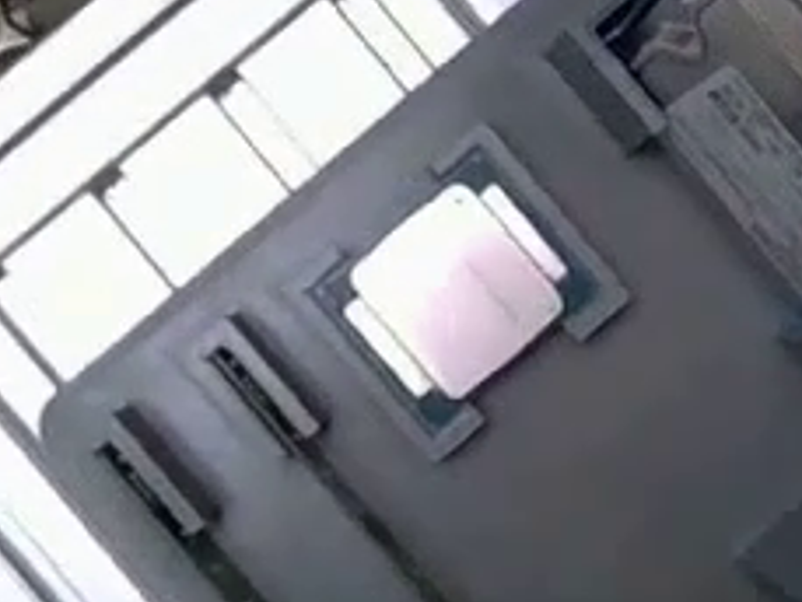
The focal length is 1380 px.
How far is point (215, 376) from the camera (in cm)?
32.6
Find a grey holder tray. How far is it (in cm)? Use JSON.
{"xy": [674, 519], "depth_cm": 35.0}
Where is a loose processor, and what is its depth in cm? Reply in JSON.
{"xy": [464, 292], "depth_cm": 33.5}
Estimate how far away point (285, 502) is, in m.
0.35
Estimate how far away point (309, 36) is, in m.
0.35
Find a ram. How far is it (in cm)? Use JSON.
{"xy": [422, 582], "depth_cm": 34.9}
